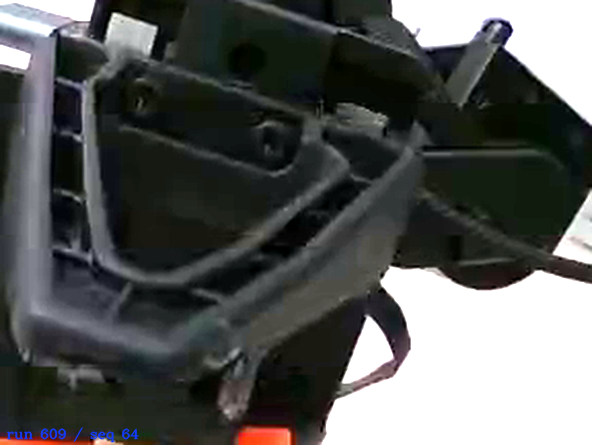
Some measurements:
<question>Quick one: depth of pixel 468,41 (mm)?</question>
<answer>260 millimetres</answer>
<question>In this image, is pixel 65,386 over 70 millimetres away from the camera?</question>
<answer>yep</answer>
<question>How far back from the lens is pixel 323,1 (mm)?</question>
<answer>231 millimetres</answer>
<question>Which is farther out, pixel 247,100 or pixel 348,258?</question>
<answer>pixel 247,100</answer>
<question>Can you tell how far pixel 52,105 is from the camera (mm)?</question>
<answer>114 millimetres</answer>
